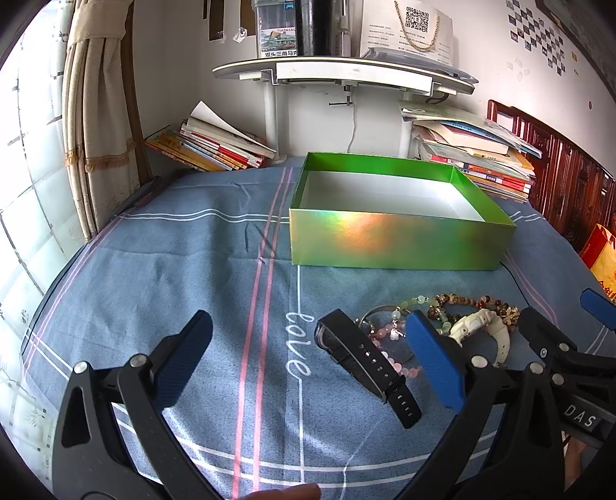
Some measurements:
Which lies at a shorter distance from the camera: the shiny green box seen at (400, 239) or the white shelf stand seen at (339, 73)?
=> the shiny green box
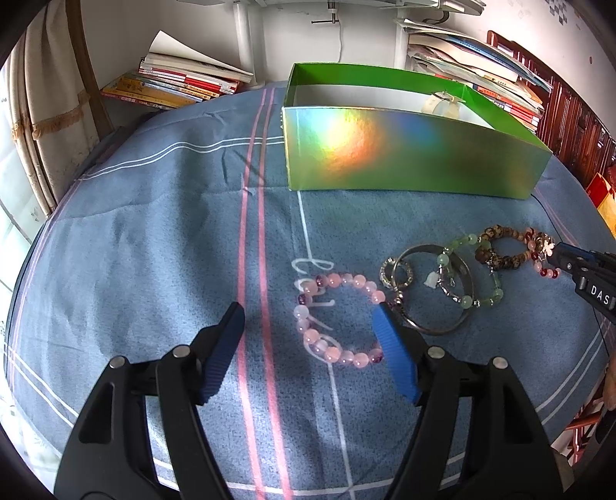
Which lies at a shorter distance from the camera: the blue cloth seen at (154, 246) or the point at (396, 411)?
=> the point at (396, 411)
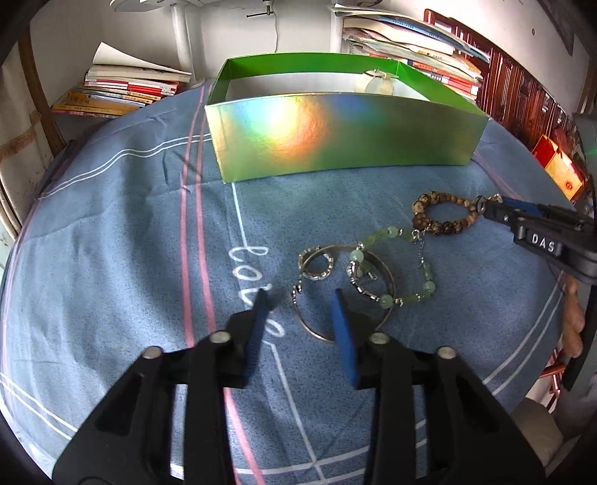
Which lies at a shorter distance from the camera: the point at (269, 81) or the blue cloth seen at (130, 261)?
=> the blue cloth seen at (130, 261)
